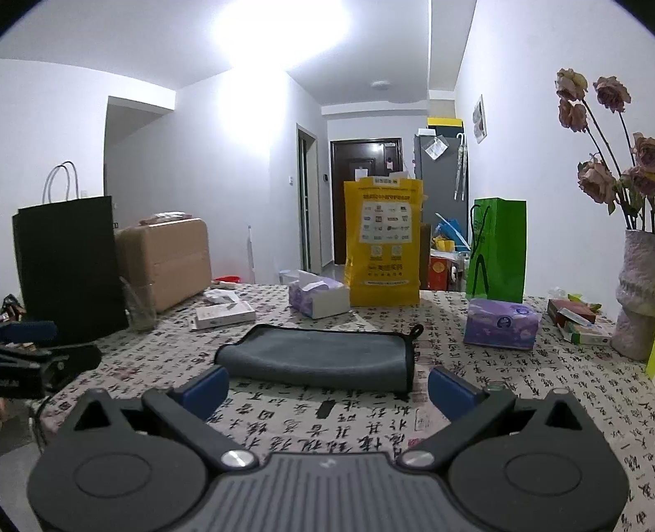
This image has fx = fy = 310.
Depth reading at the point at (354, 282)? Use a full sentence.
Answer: The camera is separated from the point at (354, 282) by 721 millimetres.
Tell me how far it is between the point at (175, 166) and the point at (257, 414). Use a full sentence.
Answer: The 3D distance between the point at (175, 166) and the point at (257, 414) comes to 3716 millimetres.
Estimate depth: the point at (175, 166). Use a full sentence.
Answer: Judging by eye, the point at (175, 166) is 3289 millimetres from the camera.
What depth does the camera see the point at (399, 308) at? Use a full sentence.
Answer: Along the camera's viewing axis, the point at (399, 308) is 723 millimetres out.
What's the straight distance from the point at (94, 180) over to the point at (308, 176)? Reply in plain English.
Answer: Straight-line distance, the point at (94, 180) to the point at (308, 176): 2964 millimetres.
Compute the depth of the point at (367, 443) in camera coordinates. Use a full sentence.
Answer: Looking through the camera, the point at (367, 443) is about 283 millimetres away.
